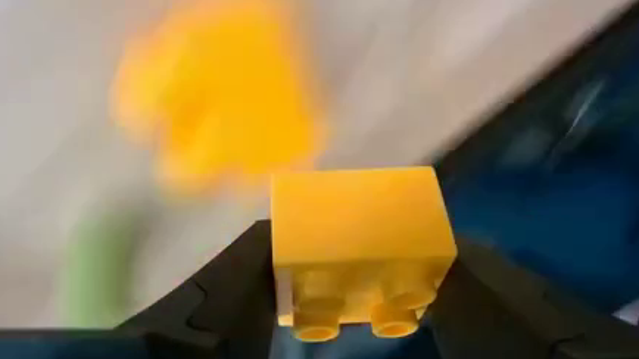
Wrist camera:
Looking through the camera, the yellow block located at <364, 236> is about 3 inches away.
